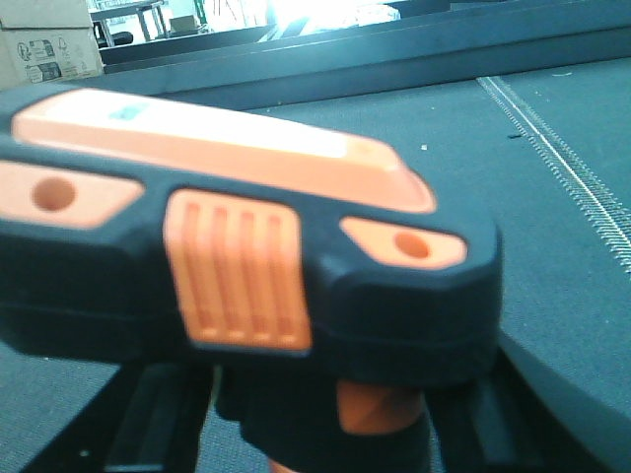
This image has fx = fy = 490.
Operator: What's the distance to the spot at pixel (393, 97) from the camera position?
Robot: 26.5 in
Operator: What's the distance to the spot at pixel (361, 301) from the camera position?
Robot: 2.7 in
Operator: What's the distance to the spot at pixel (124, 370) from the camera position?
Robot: 3.6 in
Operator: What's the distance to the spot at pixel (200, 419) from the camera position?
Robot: 3.9 in
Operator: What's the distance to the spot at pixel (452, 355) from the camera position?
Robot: 3.0 in
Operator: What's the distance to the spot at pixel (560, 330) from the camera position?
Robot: 10.7 in
